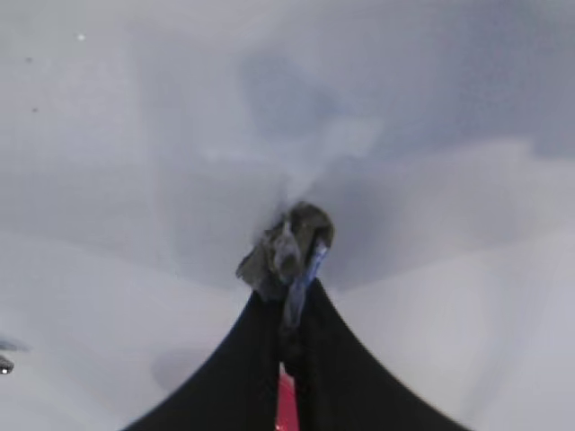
viewer distance to the crumpled grey-blue paper scrap at (292, 245) (mm): 96
shallower of point (177, 30) and point (90, 322): point (177, 30)
farther from lens, point (340, 384) or point (253, 223): point (253, 223)
depth to point (188, 388) (mm): 71
